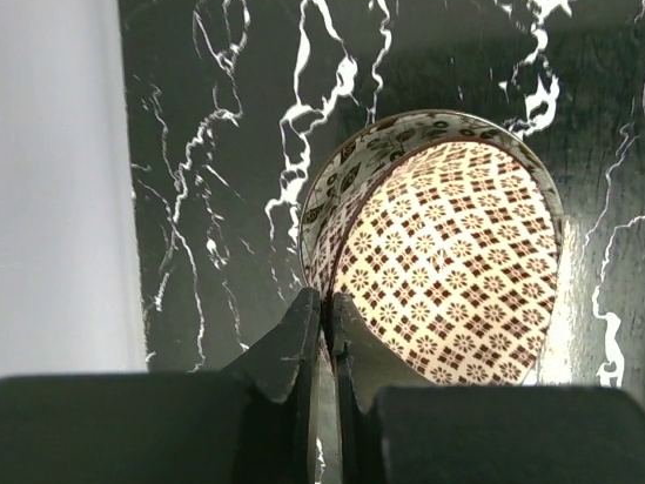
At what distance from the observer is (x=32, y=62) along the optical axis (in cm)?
24.6

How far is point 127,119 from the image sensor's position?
290mm

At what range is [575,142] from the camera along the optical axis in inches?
9.29

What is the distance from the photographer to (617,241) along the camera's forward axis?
239mm

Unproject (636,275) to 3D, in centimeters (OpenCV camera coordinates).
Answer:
(16.9, 1.8, 23.9)

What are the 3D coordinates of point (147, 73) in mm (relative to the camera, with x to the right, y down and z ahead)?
(-107, -103, 282)

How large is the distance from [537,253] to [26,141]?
0.851 ft

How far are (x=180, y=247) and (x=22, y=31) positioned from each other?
14.2 cm

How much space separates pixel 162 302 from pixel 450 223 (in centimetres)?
20.0

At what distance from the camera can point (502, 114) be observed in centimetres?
24.2

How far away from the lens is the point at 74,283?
10.95 inches

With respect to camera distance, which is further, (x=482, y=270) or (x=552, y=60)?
(x=552, y=60)

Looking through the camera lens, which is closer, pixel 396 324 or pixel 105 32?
pixel 396 324

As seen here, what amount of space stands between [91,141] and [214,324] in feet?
0.452

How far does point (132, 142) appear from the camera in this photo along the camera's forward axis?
11.48 inches

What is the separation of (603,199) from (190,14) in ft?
0.836

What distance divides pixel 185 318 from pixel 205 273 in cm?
3.5

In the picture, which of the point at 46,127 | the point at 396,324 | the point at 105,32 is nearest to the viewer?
the point at 396,324

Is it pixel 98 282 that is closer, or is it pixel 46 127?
pixel 46 127

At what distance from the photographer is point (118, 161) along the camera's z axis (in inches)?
11.59

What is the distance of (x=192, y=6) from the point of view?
0.270 m

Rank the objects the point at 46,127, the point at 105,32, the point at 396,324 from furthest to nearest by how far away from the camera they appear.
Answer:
the point at 105,32 → the point at 46,127 → the point at 396,324

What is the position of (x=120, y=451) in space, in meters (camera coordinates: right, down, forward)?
(-0.014, 0.014, 0.031)
